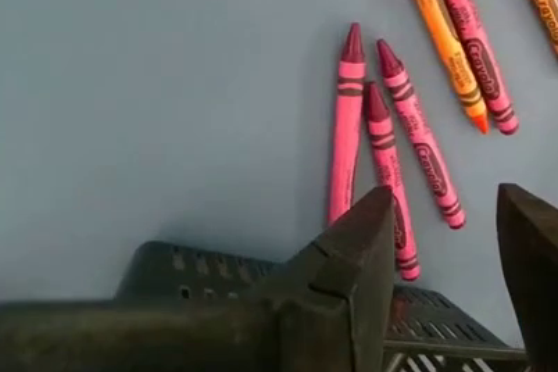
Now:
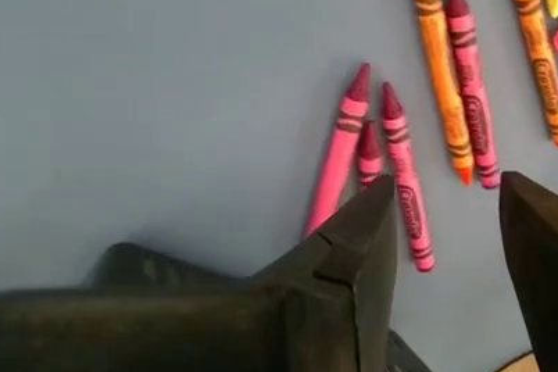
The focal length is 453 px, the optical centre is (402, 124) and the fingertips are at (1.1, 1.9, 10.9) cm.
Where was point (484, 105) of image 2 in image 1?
[487, 47]
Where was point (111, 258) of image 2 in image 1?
[142, 257]
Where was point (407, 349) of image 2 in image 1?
[452, 306]
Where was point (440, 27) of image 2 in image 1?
out of view
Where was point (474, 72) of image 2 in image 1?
[469, 14]
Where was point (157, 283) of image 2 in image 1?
[189, 274]
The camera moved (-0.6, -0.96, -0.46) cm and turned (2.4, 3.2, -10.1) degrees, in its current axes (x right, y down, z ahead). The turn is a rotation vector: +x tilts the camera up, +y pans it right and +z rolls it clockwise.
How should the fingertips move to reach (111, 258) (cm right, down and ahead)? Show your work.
Same point in image 1: (142, 257)
Lens distortion: small
With the camera's turn undone = (142, 257) rotated by (-2.4, -3.2, 10.1) degrees = (82, 230)
Disparity in x = 82 - 111 = -29 px
Pixels from centre = 82 - 402 = -320 px
Depth = (focal length · move right - pixels from centre · move ahead) / disparity = (453 · (-0.6) - (-320) · (-0.46)) / (-29) = (-271.8 - 147.2) / (-29) = -419 / (-29) = 14.4 cm
Right of the camera ≈ -9.4 cm
Down from the camera ≈ 4.3 cm
Offset = (right, down, depth) - fingertips = (-9.4, 4.3, 14.4) - (1.1, 1.9, 10.9) = (-10.5, 2.4, 3.5) cm
Would the fingertips close on that exact spot? no
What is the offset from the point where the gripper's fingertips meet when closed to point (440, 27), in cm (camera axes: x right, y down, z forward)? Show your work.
Same point in image 1: out of view, so can't triangulate
Estimated depth ≈ 15.4 cm
Right of the camera = (x - centre x) · depth / focal length = (440 - 402) · 15.4 / 453 = 1.3 cm
Down from the camera = (y - centre y) · depth / focal length = (27 - 124) · 15.4 / 453 = -3.3 cm
Offset = (right, down, depth) - fingertips = (1.3, -3.3, 15.4) - (1.1, 1.9, 10.9) = (0.2, -5.2, 4.5) cm
Would the fingertips close on that exact spot? no
